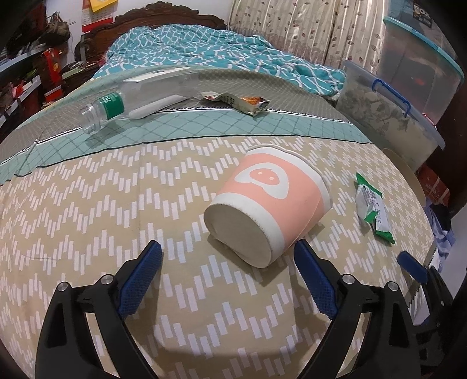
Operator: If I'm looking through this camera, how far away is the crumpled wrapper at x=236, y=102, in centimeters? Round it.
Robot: 27cm, roughly.
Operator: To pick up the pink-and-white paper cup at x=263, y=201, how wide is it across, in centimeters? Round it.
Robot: Around 6cm, I'd say.
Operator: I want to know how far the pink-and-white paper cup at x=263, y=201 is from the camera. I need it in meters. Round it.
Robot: That's 0.10m.
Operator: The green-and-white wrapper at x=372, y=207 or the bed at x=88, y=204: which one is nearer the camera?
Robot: Should be the bed.
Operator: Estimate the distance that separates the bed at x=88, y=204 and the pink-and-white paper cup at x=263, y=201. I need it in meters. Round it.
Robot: My estimate is 0.15m.
